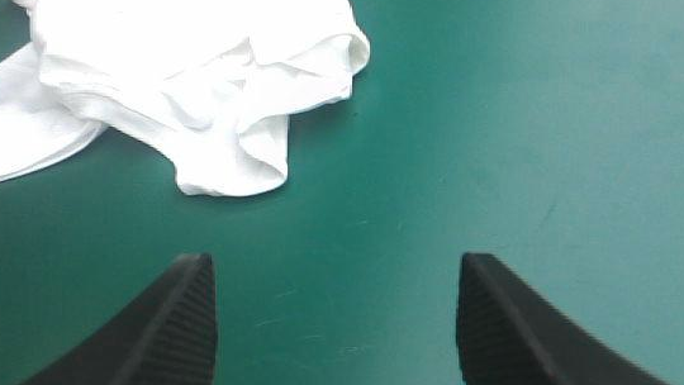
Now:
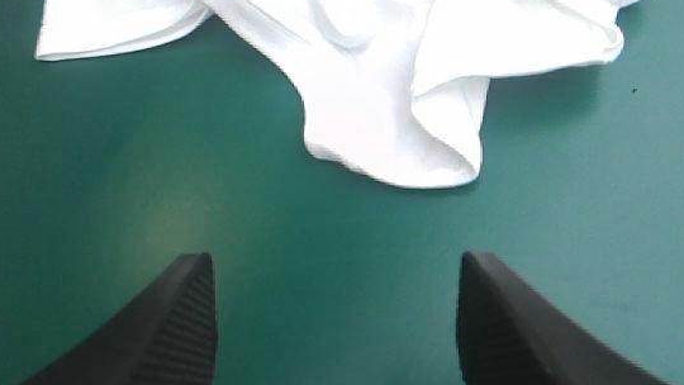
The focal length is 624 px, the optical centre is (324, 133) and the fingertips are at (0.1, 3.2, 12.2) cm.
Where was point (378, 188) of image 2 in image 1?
[231, 202]
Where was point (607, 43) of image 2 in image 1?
[342, 86]
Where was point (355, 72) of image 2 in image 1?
[206, 141]
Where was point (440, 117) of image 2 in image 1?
[259, 146]
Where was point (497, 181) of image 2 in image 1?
[299, 180]
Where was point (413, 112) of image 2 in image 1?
[242, 146]
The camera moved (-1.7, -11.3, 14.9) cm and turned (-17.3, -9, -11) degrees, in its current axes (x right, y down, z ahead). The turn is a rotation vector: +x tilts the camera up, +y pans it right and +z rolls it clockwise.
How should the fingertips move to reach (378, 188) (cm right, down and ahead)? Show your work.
Match in image 1: (231, 202)
Lens distortion: small
Without the rotation = (231, 202) rotated by (17.3, 9, 11) degrees = (336, 3)
Disparity in y = 3 − 188 = -185 px
Pixels from centre = 3 − 133 = -130 px
Depth = (focal length × move down − pixels from centre × move ahead) ÷ disparity = (624 × (-11.3) − (-130) × 14.9) ÷ (-185) = (-7051.2 − (-1937)) ÷ (-185) = -5114.2 ÷ (-185) = 27.6 cm
Right of the camera = (x − centre x) × depth ÷ focal length = (378 − 324) × 27.6 ÷ 624 = 2.4 cm
Down from the camera = (y − centre y) × depth ÷ focal length = (188 − 133) × 27.6 ÷ 624 = 2.4 cm
From the fingertips = (right, down, depth) − fingertips = (2.4, 2.4, 27.6) − (0.1, 3.2, 12.2) = (2.3, -0.8, 15.4) cm
Between the fingers? no
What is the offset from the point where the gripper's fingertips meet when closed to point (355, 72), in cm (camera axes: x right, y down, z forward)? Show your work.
Match in image 1: (206, 141)
Lens distortion: small
Without the rotation = (206, 141) rotated by (17.3, 9, 11) degrees = (322, -65)
Disparity in y = -65 − 72 = -137 px
Pixels from centre = -65 − 133 = -198 px
Depth = (focal length × move down − pixels from centre × move ahead) ÷ disparity = (624 × (-11.3) − (-198) × 14.9) ÷ (-137) = (-7051.2 − (-2950.2)) ÷ (-137) = -4101 ÷ (-137) = 29.9 cm
Right of the camera = (x − centre x) × depth ÷ focal length = (355 − 324) × 29.9 ÷ 624 = 1.5 cm
Down from the camera = (y − centre y) × depth ÷ focal length = (72 − 133) × 29.9 ÷ 624 = -2.9 cm
From the fingertips = (right, down, depth) − fingertips = (1.5, -2.9, 29.9) − (0.1, 3.2, 12.2) = (1.4, -6.1, 17.7) cm
Between the fingers? no
